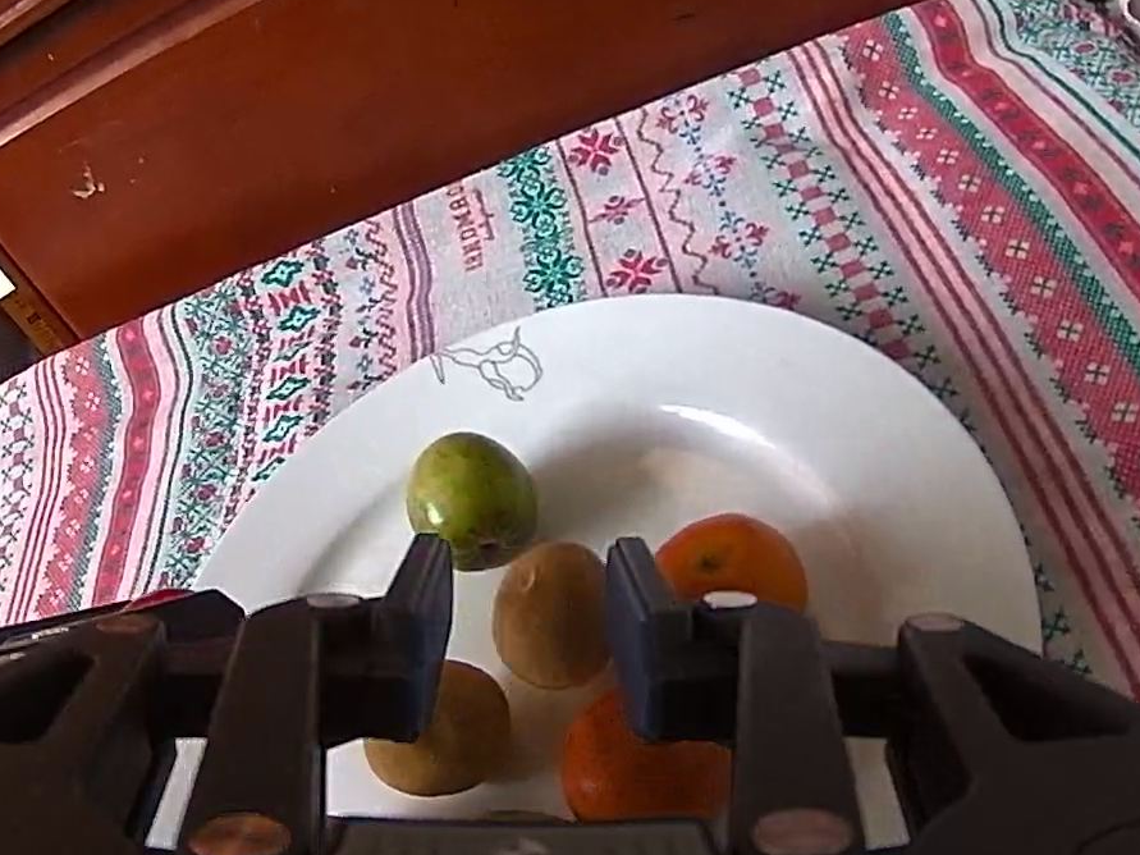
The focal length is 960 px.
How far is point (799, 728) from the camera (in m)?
0.07
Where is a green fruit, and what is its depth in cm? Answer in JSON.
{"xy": [472, 499], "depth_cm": 20.6}
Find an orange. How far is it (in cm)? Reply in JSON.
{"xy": [732, 563], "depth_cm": 16.9}
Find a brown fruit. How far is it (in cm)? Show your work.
Pixel: (553, 621)
Endpoints: (543, 541), (554, 691)
Size in pixels = sqrt((554 - 543)^2 + (691 - 541)^2) = 150 px
True size: about 3.0 cm
Distance = focal length * true size / size in pixels = 960 * 3.0 / 150 = 19.2 cm
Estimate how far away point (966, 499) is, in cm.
17.1
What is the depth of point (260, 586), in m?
0.24
